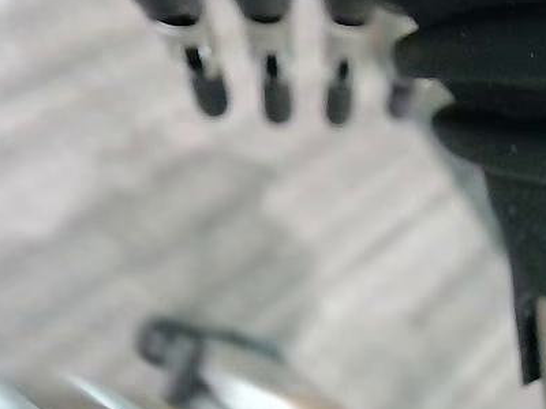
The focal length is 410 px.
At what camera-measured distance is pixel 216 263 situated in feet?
1.752

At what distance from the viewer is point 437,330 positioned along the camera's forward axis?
0.616 meters

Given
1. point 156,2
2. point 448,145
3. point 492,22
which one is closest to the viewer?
point 492,22

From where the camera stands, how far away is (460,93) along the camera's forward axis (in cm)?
7.9

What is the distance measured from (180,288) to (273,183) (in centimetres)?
18.2

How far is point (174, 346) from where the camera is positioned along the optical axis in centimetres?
50.4

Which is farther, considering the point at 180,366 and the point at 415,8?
the point at 180,366

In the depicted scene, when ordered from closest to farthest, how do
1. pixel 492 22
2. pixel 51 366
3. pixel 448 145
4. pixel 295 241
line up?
pixel 492 22 < pixel 448 145 < pixel 51 366 < pixel 295 241

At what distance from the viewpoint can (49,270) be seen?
0.482 metres

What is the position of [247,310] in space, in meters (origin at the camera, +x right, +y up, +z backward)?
(-0.032, -0.135, -0.537)

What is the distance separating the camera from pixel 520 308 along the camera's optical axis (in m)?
0.093

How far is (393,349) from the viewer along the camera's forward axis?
0.591 m

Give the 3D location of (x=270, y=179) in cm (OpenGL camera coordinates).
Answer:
(-0.2, 3.5, -56.9)

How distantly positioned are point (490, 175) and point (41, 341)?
511mm

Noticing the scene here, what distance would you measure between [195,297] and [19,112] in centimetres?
29.8

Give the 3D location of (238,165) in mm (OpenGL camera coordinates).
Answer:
(-46, 53, -558)

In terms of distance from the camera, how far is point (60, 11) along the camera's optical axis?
0.519 metres

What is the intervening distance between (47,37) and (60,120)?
10.3 centimetres

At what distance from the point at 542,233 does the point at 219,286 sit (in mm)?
479

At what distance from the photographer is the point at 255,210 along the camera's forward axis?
558 millimetres

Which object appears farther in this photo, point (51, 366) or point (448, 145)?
point (51, 366)

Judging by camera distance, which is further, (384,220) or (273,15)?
(384,220)

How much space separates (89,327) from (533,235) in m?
0.498
